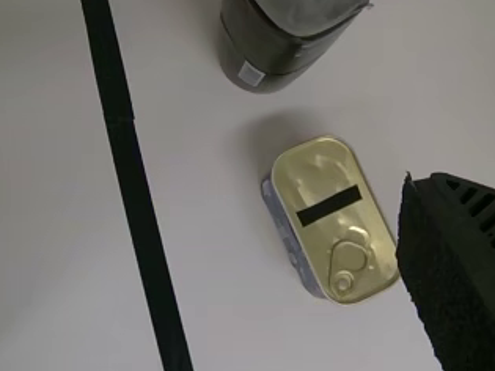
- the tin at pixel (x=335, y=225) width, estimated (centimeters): 6.2
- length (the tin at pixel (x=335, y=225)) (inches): 3.9
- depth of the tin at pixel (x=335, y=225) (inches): 14.8
